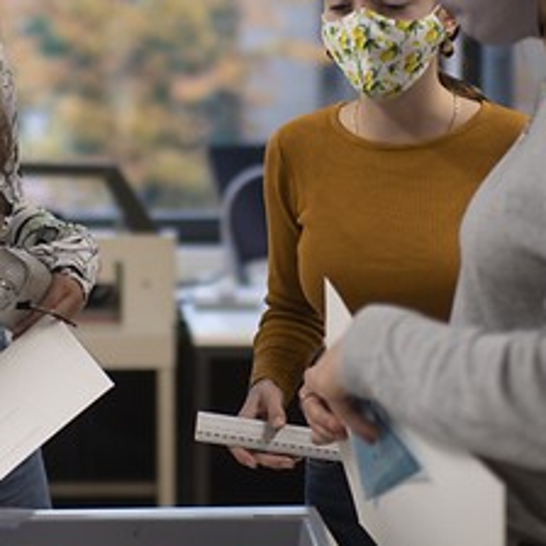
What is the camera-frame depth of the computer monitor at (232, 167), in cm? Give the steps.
Edges: (206, 154), (264, 154)
Physical size across the line of sight ≈ 16.9 cm
Size in the image = 264 - 206 = 58 px
Focal length ≈ 1560 px
Depth = focal length · physical size / size in the image = 1560 · 16.9 / 58 = 454.6 cm
